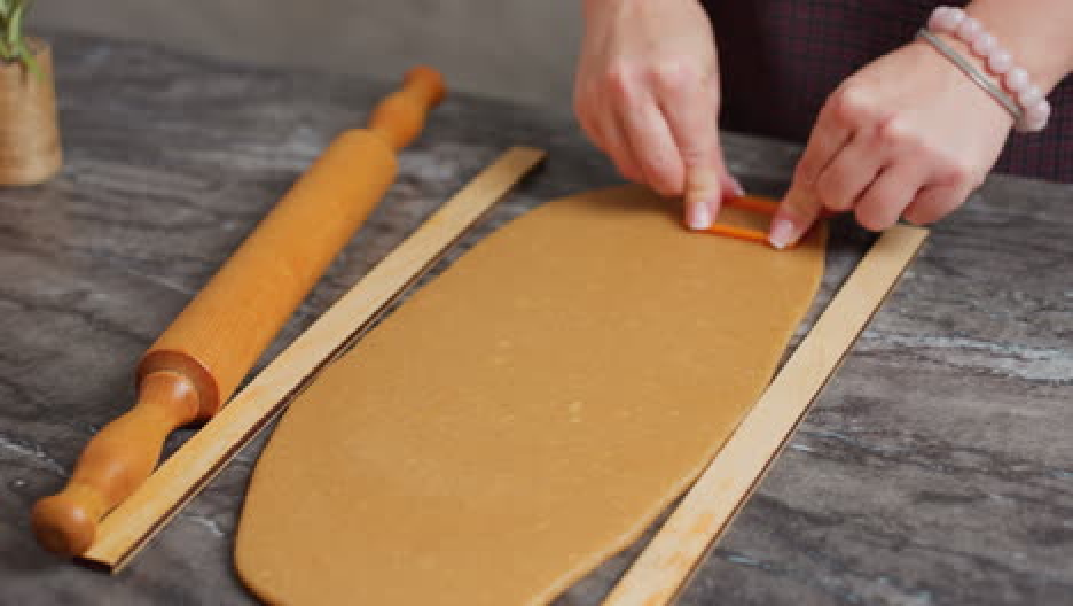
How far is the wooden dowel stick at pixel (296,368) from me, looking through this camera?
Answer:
110.0cm.
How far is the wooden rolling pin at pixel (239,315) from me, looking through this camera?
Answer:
109.2cm.
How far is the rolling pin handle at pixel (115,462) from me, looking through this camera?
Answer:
98.0cm.
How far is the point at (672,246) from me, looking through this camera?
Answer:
120.7cm.
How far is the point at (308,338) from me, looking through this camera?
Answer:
112.8cm.
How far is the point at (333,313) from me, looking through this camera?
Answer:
115.4cm.
